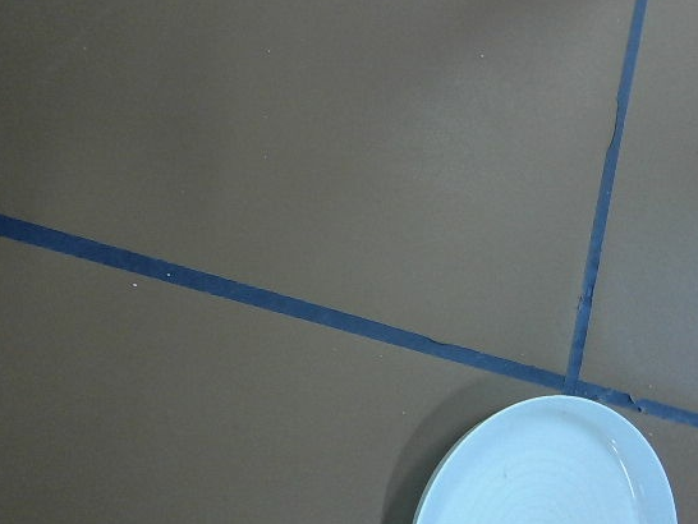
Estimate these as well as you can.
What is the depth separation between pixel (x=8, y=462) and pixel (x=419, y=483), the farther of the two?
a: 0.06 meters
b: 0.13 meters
a

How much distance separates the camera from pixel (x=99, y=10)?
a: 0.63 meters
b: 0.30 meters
b

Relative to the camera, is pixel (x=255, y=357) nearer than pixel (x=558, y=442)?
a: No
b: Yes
b

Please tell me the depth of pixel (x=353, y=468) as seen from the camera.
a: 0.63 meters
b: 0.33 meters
b

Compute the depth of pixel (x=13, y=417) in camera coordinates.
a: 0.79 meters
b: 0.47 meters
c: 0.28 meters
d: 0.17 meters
c

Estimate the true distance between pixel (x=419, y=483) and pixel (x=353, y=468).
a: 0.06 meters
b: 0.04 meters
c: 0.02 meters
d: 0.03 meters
b

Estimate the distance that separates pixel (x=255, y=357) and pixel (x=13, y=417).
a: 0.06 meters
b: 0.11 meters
b

